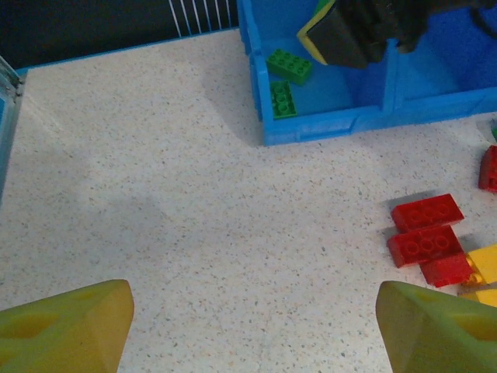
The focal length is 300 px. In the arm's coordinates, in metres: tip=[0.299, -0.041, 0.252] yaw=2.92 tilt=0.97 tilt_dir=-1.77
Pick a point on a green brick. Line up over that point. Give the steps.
Green brick: at (283, 64)
Spot straight below the gripper: (263, 334)
Gap right in the picture ≈ 0.036 m
Gap up in the picture ≈ 0.356 m
Picture right, in the arm's axes = (cos(yaw), sin(yaw)) = (cos(2.92), sin(2.92)) = (-0.976, 0.220)
Picture up, in the arm's axes = (-sin(yaw), cos(yaw)) = (-0.220, -0.976)
Move = gap right × picture right + gap up × picture up = 0.036 × (-0.976, 0.220) + 0.356 × (-0.220, -0.976) = (-0.113, -0.340) m
New position = tip + move = (0.299, -0.041) + (-0.113, -0.340) = (0.186, -0.381) m
Length of the move = √((-0.113)² + (-0.340)²) = 0.358 m
Already lined up (within 0.02 m)? 0.358 ≥ 0.02, so no
